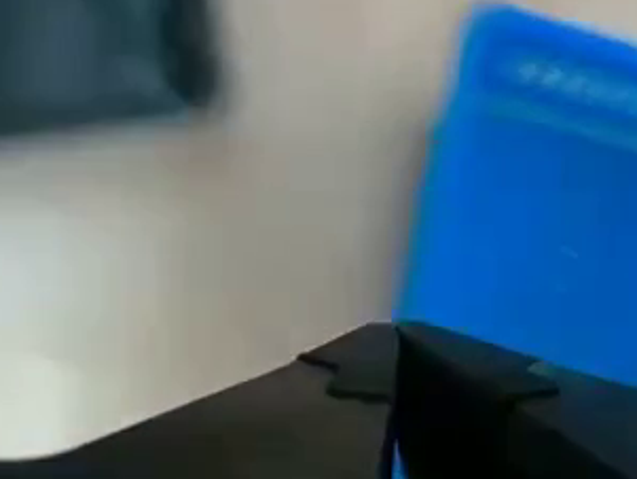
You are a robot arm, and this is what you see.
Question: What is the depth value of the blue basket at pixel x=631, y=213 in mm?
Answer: roughly 237 mm

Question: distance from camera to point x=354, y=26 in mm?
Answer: roughly 228 mm

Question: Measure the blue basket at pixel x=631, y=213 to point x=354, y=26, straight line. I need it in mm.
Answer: roughly 115 mm

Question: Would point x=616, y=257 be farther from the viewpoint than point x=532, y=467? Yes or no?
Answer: yes

